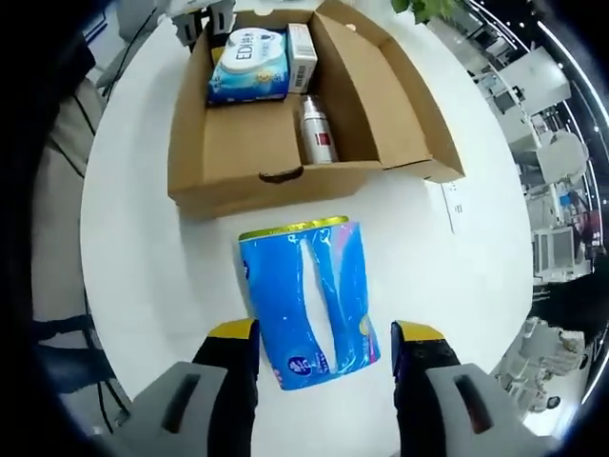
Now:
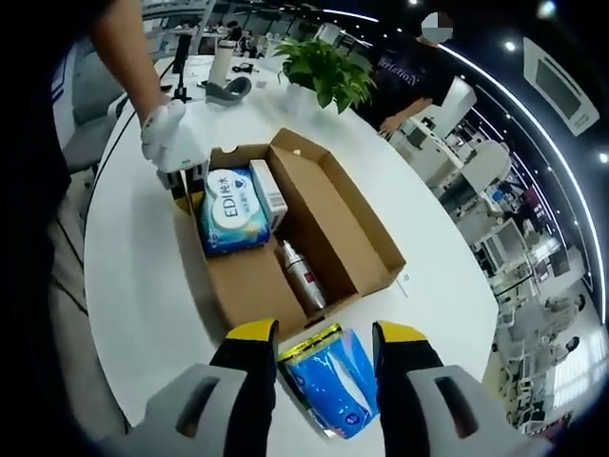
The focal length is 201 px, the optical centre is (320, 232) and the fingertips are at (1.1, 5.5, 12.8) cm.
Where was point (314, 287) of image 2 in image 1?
[326, 150]
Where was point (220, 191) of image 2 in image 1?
[240, 42]
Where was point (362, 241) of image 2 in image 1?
[407, 114]
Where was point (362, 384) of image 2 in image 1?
[335, 312]
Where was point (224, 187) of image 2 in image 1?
[246, 38]
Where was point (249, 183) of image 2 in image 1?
[279, 38]
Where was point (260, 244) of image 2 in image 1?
[275, 97]
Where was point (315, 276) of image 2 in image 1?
[332, 140]
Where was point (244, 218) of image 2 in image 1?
[257, 61]
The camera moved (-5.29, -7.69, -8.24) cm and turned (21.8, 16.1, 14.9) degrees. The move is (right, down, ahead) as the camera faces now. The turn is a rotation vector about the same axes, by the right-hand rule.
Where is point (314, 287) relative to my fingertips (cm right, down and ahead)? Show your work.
Same point in image 1: (326, 150)
Lens distortion: small
Corrected for the turn = (326, 150) rotated by (-21.8, -16.1, -14.9) degrees = (259, 237)
Disparity in x = 259 − 314 = -55 px
Pixels from centre = 259 − 320 = -61 px
Depth = (focal length × move right − pixels from centre × move ahead) ÷ disparity = (201 × (-5.29) − (-61) × (-8.24)) ÷ (-55) = (-1063.29 − 502.64) ÷ (-55) = -1565.93 ÷ (-55) = 28.5 cm
Right of the camera = (x − centre x) × depth ÷ focal length = (314 − 320) × 28.5 ÷ 201 = -0.9 cm
Down from the camera = (y − centre y) × depth ÷ focal length = (287 − 232) × 28.5 ÷ 201 = 7.8 cm
Offset = (right, down, depth) − fingertips = (-0.9, 7.8, 28.5) − (1.1, 5.5, 12.8) = (-2.0, 2.3, 15.7) cm
Would closing now pinch that exact spot? no
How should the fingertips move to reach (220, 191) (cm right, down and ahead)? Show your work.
Same point in image 1: (240, 42)
Lens distortion: too large to triangulate
Estimated depth ≈ 26.1 cm
Right of the camera ≈ -14.6 cm
Down from the camera ≈ -5.9 cm
Offset = (right, down, depth) − fingertips = (-14.6, -5.9, 26.1) − (1.1, 5.5, 12.8) = (-15.7, -11.4, 13.3) cm
Would closing now pinch that exact spot? no
